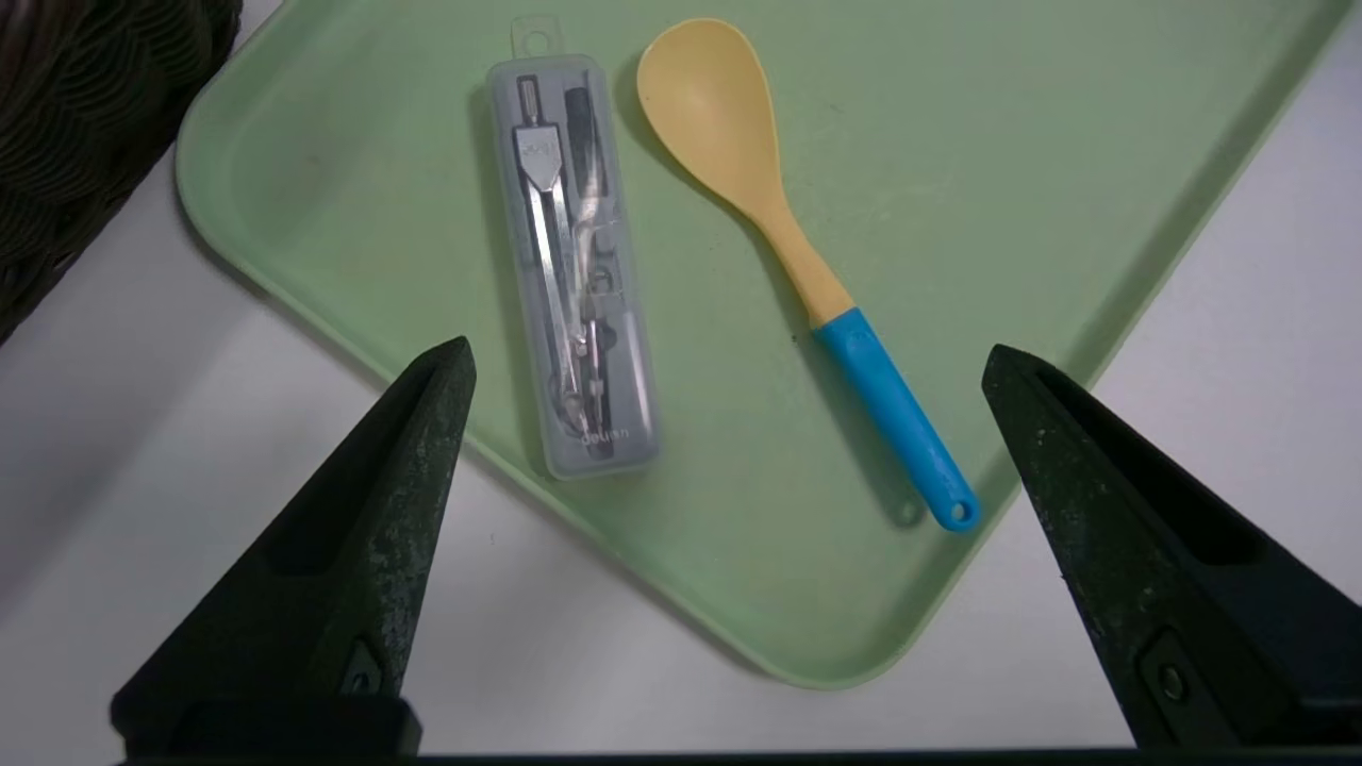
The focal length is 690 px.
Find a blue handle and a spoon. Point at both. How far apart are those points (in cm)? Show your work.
Blue handle: pixel (848, 338), depth: about 21.1 cm
Spoon: pixel (702, 78), depth: about 21.6 cm
Gap across the image: about 9.4 cm
Depth gap = 21.6 - 21.1 = 0.5 cm
Distance = sqrt(gap across the image^2 + depth gap^2) = sqrt(9.4^2 + 0.5^2) = 9.4 cm
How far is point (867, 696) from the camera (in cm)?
22.3
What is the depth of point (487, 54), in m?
0.216
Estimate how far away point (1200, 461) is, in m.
0.241
